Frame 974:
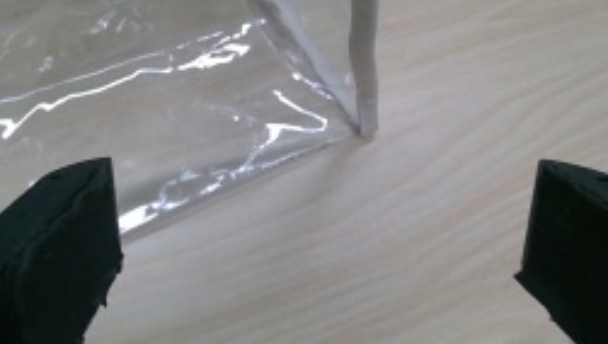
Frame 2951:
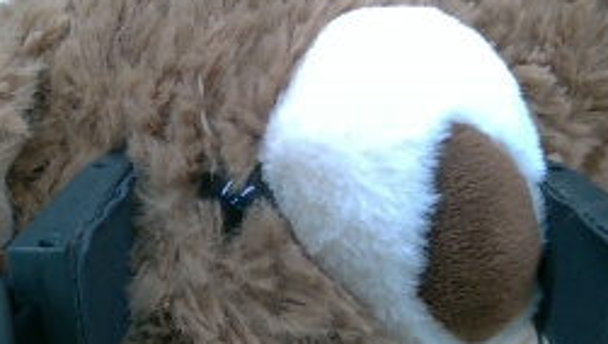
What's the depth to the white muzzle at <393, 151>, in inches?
3.4
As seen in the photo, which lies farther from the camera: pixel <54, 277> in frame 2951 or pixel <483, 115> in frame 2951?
pixel <483, 115> in frame 2951
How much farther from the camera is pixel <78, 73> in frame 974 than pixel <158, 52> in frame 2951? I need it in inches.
7.6
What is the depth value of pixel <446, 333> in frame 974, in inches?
9.8
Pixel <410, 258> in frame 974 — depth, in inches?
10.4
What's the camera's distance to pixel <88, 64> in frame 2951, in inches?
3.8
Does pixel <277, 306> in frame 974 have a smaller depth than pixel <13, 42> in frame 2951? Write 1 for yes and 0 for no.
0
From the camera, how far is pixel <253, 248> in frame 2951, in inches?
3.5
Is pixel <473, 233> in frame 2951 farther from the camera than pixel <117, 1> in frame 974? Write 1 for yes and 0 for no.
0
